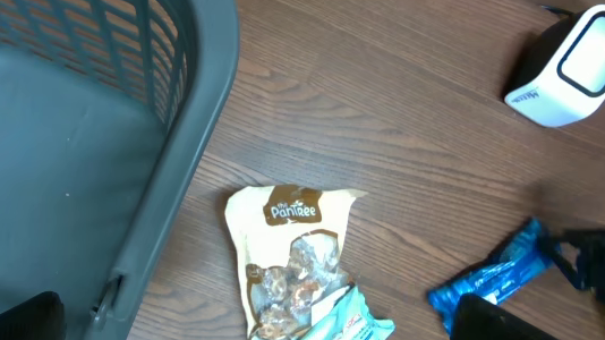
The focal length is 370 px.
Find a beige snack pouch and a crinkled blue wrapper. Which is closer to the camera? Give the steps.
Beige snack pouch: at (286, 218), depth ~ 40.1 cm
Crinkled blue wrapper: at (519, 263), depth ~ 46.3 cm
Depths: 40.1 < 46.3
Answer: beige snack pouch
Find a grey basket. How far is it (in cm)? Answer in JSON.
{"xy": [61, 75], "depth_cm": 38.9}
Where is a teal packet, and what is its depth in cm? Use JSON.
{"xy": [346, 337], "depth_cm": 40.8}
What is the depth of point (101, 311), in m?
0.146
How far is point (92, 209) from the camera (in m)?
0.390
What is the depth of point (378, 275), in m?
0.459
